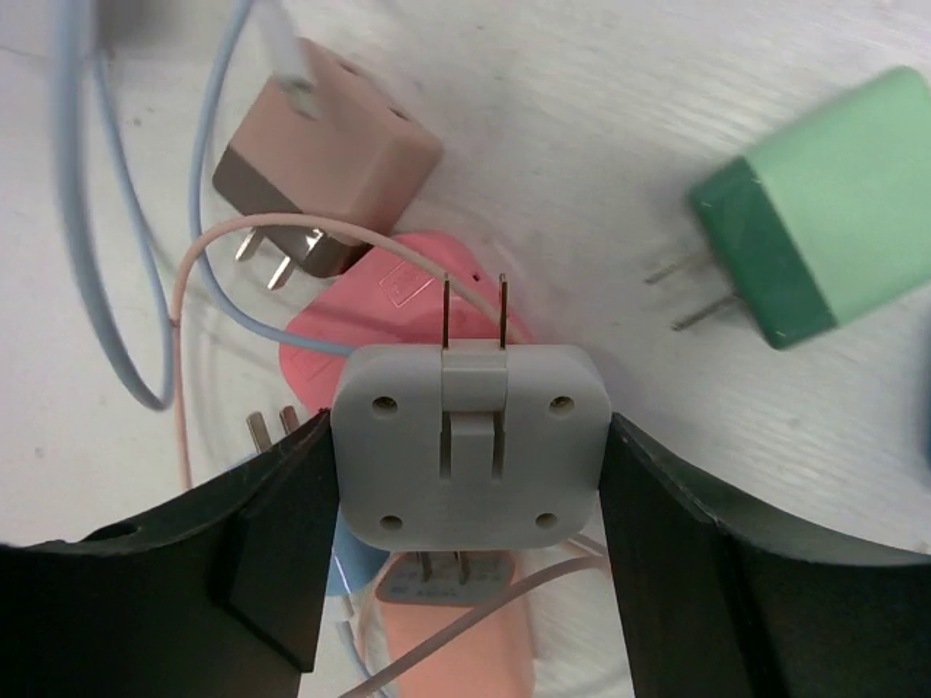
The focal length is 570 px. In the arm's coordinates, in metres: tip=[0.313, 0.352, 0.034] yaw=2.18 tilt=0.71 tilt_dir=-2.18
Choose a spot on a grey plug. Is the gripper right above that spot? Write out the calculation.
Grey plug: at (466, 436)
Where the gripper would land: (471, 426)
Error right in the image ≈ 0.004 m
Error up in the image ≈ 0.004 m
Image right, in the arm's axes = (cos(yaw), sin(yaw)) = (cos(2.18), sin(2.18)) = (-0.572, 0.820)
Image up, in the arm's axes = (-sin(yaw), cos(yaw)) = (-0.820, -0.572)
Move = error right · image right + error up · image up = 0.004 · (-0.572, 0.820) + 0.004 · (-0.820, -0.572) = (-0.006, 0.001) m
Goal = tip + move = (0.313, 0.352) + (-0.006, 0.001) = (0.307, 0.353) m
Length of the move = √((-0.006)² + 0.001²) = 0.006 m
Lined up (within 0.02 m)? 0.006 < 0.02, so yes
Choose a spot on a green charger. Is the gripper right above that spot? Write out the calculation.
Green charger: at (815, 204)
Where the gripper would land: (471, 426)
Error right in the image ≈ 0.072 m
Error up in the image ≈ 0.055 m
Image right, in the arm's axes = (cos(yaw), sin(yaw)) = (cos(2.18), sin(2.18)) = (-0.572, 0.820)
Image up, in the arm's axes = (-sin(yaw), cos(yaw)) = (-0.820, -0.572)
Move = error right · image right + error up · image up = 0.072 · (-0.572, 0.820) + 0.055 · (-0.820, -0.572) = (-0.086, 0.028) m
Goal = tip + move = (0.313, 0.352) + (-0.086, 0.028) = (0.227, 0.380) m
Length of the move = √((-0.086)² + 0.028²) = 0.090 m
Lined up (within 0.02 m)? 0.090 ≥ 0.02, so no
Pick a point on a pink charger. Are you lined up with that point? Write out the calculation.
Pink charger: at (364, 327)
Where the gripper would land: (471, 426)
Error right in the image ≈ -0.032 m
Error up in the image ≈ 0.024 m
Image right, in the arm's axes = (cos(yaw), sin(yaw)) = (cos(2.18), sin(2.18)) = (-0.572, 0.820)
Image up, in the arm's axes = (-sin(yaw), cos(yaw)) = (-0.820, -0.572)
Move = error right · image right + error up · image up = -0.032 · (-0.572, 0.820) + 0.024 · (-0.820, -0.572) = (-0.001, -0.040) m
Goal = tip + move = (0.313, 0.352) + (-0.001, -0.040) = (0.312, 0.312) m
Length of the move = √((-0.001)² + (-0.040)²) = 0.040 m
Lined up (within 0.02 m)? 0.040 ≥ 0.02, so no
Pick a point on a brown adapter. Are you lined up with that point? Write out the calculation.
Brown adapter: at (328, 160)
Where the gripper would land: (471, 426)
Error right in the image ≈ -0.033 m
Error up in the image ≈ 0.066 m
Image right, in the arm's axes = (cos(yaw), sin(yaw)) = (cos(2.18), sin(2.18)) = (-0.572, 0.820)
Image up, in the arm's axes = (-sin(yaw), cos(yaw)) = (-0.820, -0.572)
Move = error right · image right + error up · image up = -0.033 · (-0.572, 0.820) + 0.066 · (-0.820, -0.572) = (-0.035, -0.065) m
Goal = tip + move = (0.313, 0.352) + (-0.035, -0.065) = (0.278, 0.287) m
Length of the move = √((-0.035)² + (-0.065)²) = 0.074 m
Lined up (within 0.02 m)? 0.074 ≥ 0.02, so no
